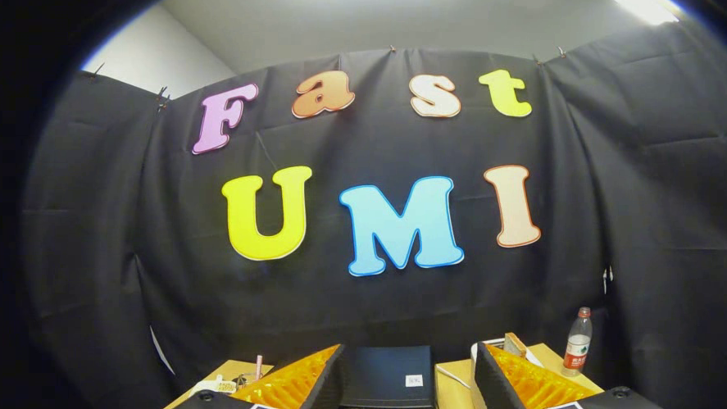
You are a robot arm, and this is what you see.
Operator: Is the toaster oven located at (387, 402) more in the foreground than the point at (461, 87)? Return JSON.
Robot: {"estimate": true}
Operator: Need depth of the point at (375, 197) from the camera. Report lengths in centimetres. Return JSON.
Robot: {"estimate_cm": 74.5}
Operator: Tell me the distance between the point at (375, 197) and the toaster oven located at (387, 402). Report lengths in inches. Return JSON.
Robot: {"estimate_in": 23.0}
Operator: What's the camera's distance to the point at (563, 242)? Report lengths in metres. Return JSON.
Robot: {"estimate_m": 0.665}
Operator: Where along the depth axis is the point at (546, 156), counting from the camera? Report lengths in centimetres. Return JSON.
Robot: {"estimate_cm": 72.9}
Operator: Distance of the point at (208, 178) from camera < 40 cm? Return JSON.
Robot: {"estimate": false}
